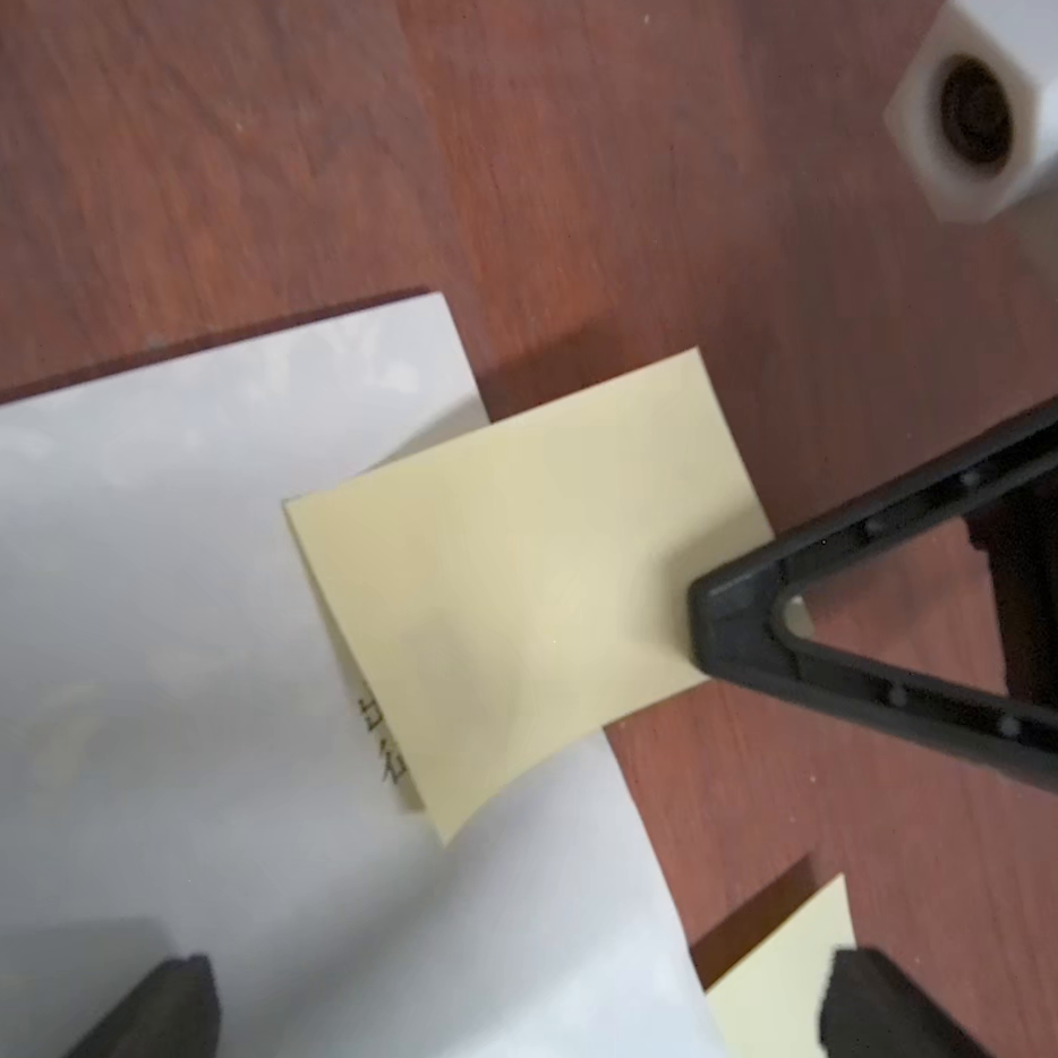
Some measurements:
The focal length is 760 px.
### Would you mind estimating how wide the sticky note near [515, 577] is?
Somewhere near 5.5 cm.

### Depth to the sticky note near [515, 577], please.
Looks like 13.0 cm.

